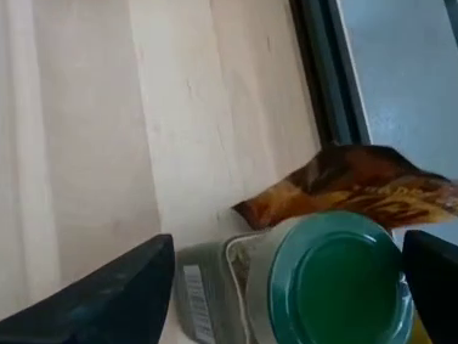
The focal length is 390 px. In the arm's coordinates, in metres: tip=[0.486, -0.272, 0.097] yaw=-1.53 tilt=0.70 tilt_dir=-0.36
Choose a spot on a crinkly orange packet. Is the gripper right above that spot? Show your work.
Crinkly orange packet: at (380, 189)
Where the gripper would land: (283, 253)
Gap right in the image ≈ 0.028 m
Gap up in the image ≈ 0.019 m
Image right, in the arm's axes = (cos(yaw), sin(yaw)) = (cos(-1.53), sin(-1.53)) = (0.041, -0.999)
Image up, in the arm's axes = (-sin(yaw), cos(yaw)) = (0.999, 0.041)
Move = gap right * image right + gap up * image up = 0.028 * (0.041, -0.999) + 0.019 * (0.999, 0.041) = (0.020, -0.027) m
Target = tip + move = (0.486, -0.272) + (0.020, -0.027) = (0.506, -0.299) m
Distance to move = sqrt(0.020^2 + (-0.027)^2) = 0.034 m
Lined up (within 0.02 m)? 0.034 >= 0.02, so no
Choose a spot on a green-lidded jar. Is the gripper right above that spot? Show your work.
Green-lidded jar: at (338, 298)
Where the gripper would land: (283, 253)
Gap right in the image ≈ 0.008 m
Gap up in the image ≈ -0.011 m
Image right, in the arm's axes = (cos(yaw), sin(yaw)) = (cos(-1.53), sin(-1.53)) = (0.041, -0.999)
Image up, in the arm's axes = (-sin(yaw), cos(yaw)) = (0.999, 0.041)
Move = gap right * image right + gap up * image up = 0.008 * (0.041, -0.999) + (-0.011) * (0.999, 0.041) = (-0.011, -0.008) m
Target = tip + move = (0.486, -0.272) + (-0.011, -0.008) = (0.475, -0.280) m
Distance to move = sqrt((-0.011)^2 + (-0.008)^2) = 0.014 m
Lined up (within 0.02 m)? 0.014 < 0.02, so yes
